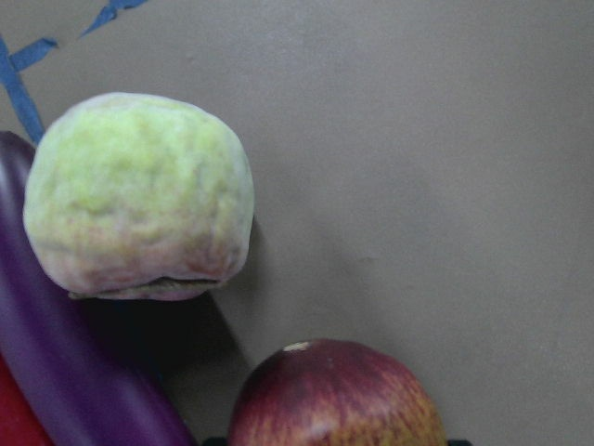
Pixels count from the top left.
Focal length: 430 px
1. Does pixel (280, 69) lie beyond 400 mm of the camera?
No.
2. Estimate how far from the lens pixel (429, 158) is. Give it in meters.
0.193 m.
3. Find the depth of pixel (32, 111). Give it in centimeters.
20.5 cm.
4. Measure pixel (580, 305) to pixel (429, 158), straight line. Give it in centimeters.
8.9 cm.
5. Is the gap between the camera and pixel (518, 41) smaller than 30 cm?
Yes.
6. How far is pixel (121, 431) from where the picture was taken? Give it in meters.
0.151 m.
